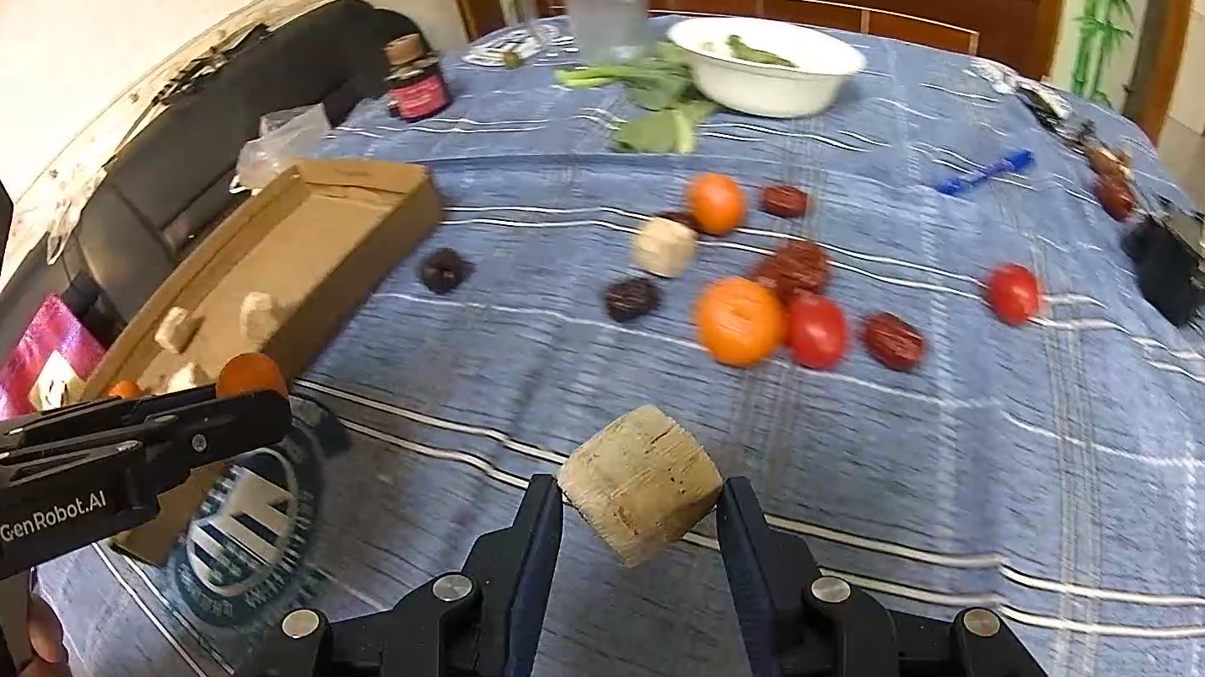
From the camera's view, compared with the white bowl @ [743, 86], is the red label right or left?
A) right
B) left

B

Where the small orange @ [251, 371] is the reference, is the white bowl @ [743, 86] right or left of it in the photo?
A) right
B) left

A

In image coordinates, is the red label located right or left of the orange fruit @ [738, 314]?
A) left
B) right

A

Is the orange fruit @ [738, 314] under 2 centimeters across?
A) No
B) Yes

A

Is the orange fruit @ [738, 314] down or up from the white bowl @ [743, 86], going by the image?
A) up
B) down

B

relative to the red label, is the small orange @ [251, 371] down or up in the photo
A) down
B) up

A

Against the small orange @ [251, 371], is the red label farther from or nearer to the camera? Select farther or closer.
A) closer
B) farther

B

